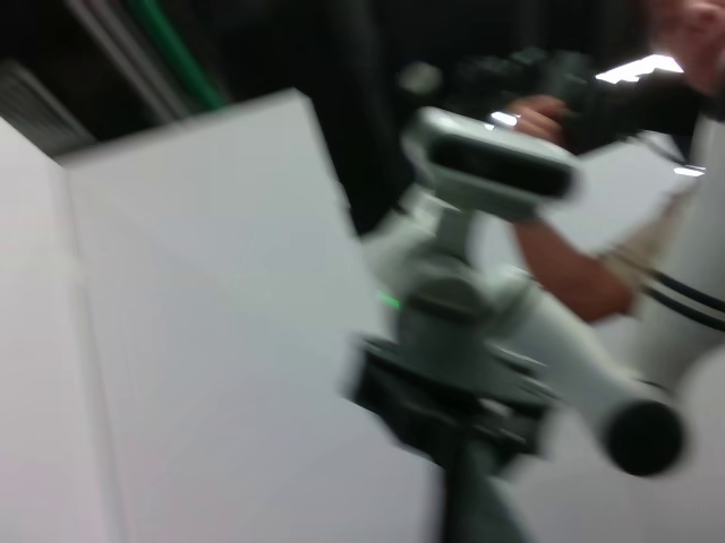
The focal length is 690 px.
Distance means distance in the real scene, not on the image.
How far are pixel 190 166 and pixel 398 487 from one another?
1.785ft

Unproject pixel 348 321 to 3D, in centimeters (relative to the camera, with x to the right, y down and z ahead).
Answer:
(-0.9, 6.2, 90.2)

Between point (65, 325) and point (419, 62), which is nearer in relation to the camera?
point (65, 325)

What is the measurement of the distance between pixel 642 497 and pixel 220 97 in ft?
7.981

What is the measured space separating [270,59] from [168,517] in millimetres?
2758

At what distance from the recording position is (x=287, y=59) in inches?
129.44

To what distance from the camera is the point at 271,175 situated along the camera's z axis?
100.3 centimetres

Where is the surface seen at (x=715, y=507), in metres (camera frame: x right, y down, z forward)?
(0.581, 0.377, 1.124)

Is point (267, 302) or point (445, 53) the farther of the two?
point (445, 53)

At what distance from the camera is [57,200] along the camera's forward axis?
3.306 feet

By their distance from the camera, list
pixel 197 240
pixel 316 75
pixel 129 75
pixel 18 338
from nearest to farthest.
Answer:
pixel 18 338 < pixel 197 240 < pixel 129 75 < pixel 316 75

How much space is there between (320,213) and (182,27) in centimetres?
199.7

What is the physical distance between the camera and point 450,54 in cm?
401.6

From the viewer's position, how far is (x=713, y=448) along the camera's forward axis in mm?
1164

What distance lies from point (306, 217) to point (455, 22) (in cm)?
316.0

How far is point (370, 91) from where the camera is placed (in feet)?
11.801

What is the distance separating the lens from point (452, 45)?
394.7 cm

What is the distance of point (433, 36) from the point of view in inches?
151.35

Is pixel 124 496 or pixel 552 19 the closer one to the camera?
pixel 124 496

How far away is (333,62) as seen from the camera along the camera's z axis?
339.0cm

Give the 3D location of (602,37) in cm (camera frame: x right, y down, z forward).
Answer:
(144.6, -139.6, 408.9)

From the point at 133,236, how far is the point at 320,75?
104.73 inches

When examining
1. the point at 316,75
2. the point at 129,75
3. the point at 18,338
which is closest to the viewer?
the point at 18,338
